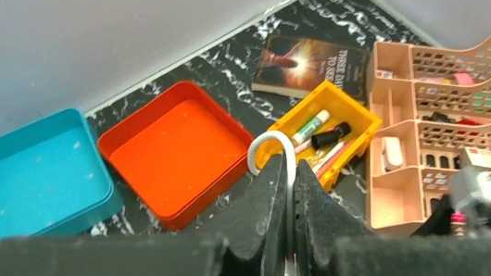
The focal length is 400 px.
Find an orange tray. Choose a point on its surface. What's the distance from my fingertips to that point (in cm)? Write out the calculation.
Where the fingertips would meet: pixel (289, 160), depth: about 14.9 cm
Orange tray: pixel (176, 147), depth: about 67.9 cm
Ahead = object depth - fingertip depth = 67.9 - 14.9 = 53.0 cm
Right of the fingertips: about -20.0 cm
Down from the fingertips: about 4.2 cm
Total distance = sqrt(ahead^2 + right^2 + down^2) = sqrt(53.0^2 + (-20.0)^2 + 4.2^2) = 56.8 cm
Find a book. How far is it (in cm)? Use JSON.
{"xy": [301, 61], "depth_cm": 78.7}
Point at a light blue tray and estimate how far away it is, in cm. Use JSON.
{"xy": [39, 189], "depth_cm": 62.7}
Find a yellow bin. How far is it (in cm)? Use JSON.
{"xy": [328, 99], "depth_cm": 69.4}
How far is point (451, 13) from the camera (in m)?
0.828
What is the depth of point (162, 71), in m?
0.772
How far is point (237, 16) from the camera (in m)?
0.838
